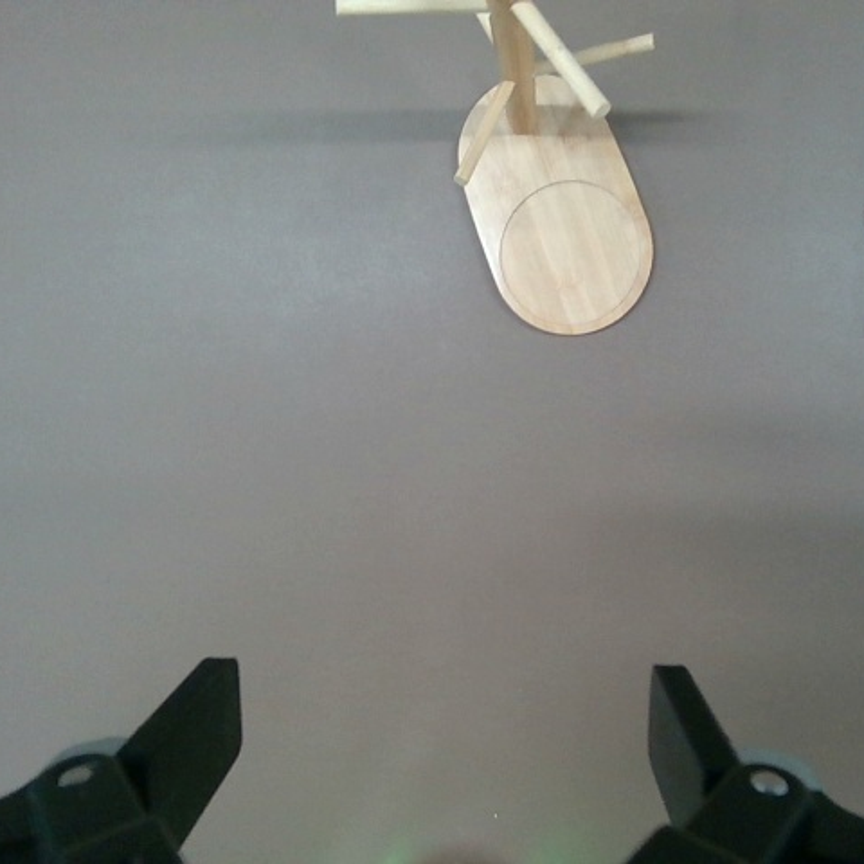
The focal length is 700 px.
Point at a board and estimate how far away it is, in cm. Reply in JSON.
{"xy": [553, 198], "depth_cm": 58.5}
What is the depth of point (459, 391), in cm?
62.6
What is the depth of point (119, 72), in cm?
60.3
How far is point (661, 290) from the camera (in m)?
0.600
